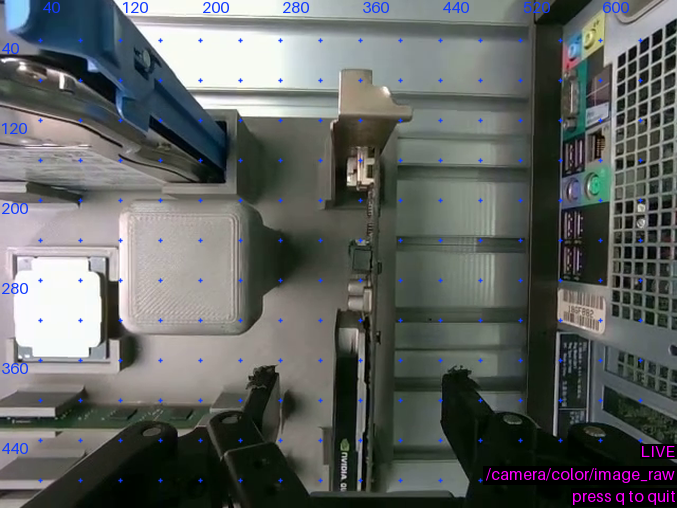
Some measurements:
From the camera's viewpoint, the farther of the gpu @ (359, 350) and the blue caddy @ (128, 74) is the gpu.
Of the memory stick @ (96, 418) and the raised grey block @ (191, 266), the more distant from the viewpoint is the memory stick.
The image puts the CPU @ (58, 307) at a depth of 20.7 cm.
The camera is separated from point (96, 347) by 21.1 cm.
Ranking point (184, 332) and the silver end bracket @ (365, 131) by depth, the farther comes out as the silver end bracket @ (365, 131).
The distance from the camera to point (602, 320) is 18.4 cm.
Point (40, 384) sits 22.1 cm from the camera.
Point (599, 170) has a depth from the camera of 18.7 cm.
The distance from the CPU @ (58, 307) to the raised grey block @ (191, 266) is 16.6 cm.
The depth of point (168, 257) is 8.5 cm.
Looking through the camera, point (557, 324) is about 21.8 cm away.
